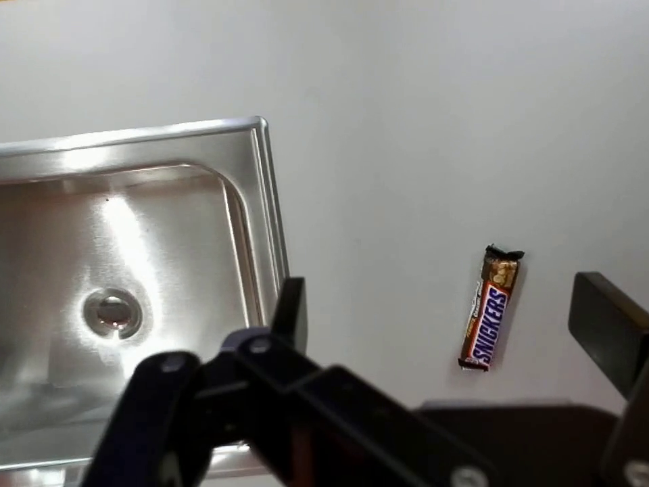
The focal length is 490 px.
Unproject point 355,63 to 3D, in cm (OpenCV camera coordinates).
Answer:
(2.6, -14.9, 40.6)

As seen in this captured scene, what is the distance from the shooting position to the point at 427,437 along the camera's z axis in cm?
7.7

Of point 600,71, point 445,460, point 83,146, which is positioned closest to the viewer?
point 445,460

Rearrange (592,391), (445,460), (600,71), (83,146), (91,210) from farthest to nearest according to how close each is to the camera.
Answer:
(91,210), (592,391), (83,146), (600,71), (445,460)

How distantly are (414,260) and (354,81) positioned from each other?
0.552ft

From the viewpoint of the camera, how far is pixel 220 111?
426mm

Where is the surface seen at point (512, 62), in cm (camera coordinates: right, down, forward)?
(15.5, -14.9, 39.8)

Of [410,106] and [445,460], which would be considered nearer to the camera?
[445,460]

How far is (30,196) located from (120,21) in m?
0.26

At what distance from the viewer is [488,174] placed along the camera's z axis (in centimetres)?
42.7

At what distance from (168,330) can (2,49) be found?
1.103 feet

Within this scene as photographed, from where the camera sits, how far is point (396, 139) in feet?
1.39

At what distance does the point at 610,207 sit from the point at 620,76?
0.11 meters

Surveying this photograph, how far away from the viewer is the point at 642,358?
0.12 m

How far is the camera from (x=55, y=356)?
0.62 meters

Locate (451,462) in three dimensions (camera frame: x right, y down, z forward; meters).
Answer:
(0.019, 0.032, 0.072)

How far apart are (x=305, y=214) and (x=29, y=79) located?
0.26 metres

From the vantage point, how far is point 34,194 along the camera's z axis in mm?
563

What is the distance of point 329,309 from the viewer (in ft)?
1.56

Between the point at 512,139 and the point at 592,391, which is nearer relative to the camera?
the point at 512,139

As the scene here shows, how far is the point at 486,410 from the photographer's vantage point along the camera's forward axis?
93 millimetres

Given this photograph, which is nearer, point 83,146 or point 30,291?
point 83,146

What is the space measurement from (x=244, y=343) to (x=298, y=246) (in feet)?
1.12
